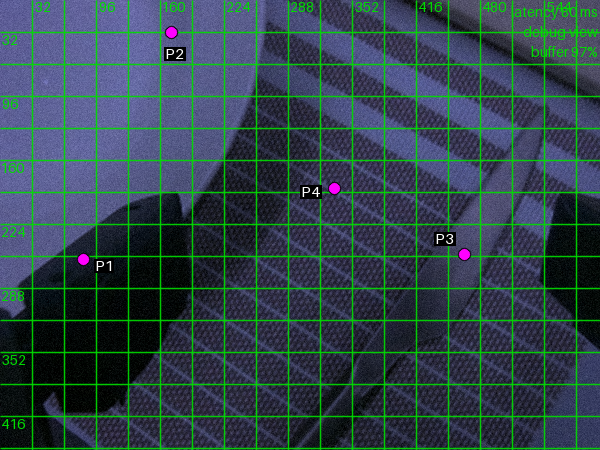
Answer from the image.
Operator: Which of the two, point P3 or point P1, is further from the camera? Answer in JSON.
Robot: {"value": "point P3"}
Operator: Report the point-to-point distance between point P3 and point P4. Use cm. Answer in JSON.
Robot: {"value_cm": 5.6}
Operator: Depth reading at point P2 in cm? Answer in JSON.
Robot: {"value_cm": 16.5}
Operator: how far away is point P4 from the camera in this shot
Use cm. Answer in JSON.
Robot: {"value_cm": 16.1}
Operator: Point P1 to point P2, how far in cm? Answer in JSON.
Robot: {"value_cm": 12.7}
